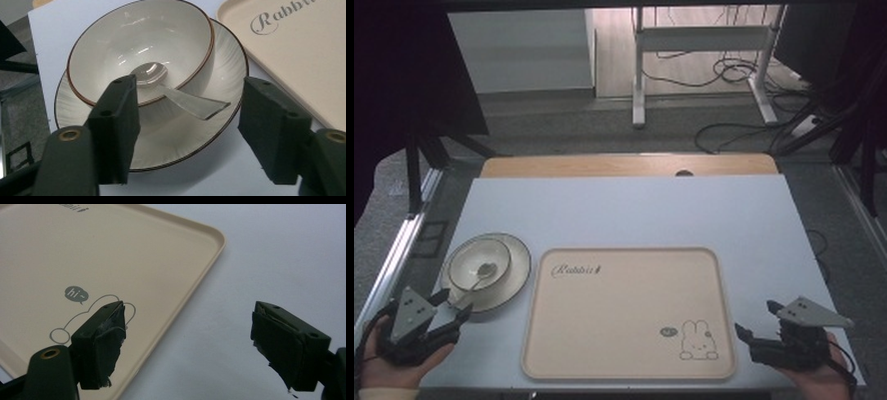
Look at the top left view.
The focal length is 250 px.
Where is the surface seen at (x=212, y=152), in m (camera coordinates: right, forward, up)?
(0.033, 0.202, -0.045)

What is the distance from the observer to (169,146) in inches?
7.88

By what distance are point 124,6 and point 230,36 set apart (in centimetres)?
10.1

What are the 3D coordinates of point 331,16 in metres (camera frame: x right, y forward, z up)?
(0.169, 0.259, 0.087)

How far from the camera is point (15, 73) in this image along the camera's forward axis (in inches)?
56.52

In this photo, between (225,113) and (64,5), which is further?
(64,5)

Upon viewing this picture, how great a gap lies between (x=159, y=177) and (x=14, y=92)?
1.429 m

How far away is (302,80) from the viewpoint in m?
0.221

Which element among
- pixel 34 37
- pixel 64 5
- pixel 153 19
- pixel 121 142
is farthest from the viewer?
pixel 64 5

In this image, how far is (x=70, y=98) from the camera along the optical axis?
230 millimetres

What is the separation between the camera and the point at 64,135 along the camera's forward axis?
76 millimetres

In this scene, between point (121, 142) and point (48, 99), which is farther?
point (48, 99)

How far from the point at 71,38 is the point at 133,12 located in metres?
0.159

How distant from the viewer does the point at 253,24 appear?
0.277 meters

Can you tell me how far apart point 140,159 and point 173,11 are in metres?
0.128

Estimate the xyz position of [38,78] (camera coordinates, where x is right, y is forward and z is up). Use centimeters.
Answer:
(-74.1, 134.8, 10.9)

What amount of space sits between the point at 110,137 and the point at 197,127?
13.6 cm

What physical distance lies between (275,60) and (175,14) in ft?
0.357

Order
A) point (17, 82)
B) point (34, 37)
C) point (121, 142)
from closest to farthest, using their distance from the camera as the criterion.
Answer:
point (121, 142) → point (34, 37) → point (17, 82)

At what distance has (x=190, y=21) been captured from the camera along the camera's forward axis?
0.206 metres

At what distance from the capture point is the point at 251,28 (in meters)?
0.273

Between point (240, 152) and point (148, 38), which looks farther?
point (148, 38)

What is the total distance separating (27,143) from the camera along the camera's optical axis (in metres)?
1.126
